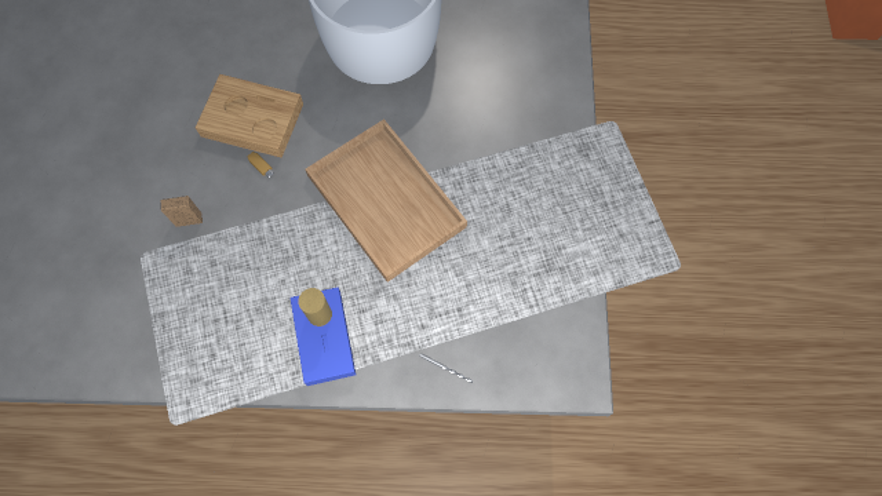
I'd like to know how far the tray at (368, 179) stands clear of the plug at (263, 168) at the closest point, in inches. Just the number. 1.6
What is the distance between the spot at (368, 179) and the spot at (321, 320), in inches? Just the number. 7.4
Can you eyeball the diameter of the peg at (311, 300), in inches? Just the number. 1.0
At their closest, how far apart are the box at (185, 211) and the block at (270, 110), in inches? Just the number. 3.7
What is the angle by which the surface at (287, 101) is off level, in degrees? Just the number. 1
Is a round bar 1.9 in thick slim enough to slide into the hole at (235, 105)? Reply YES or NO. NO
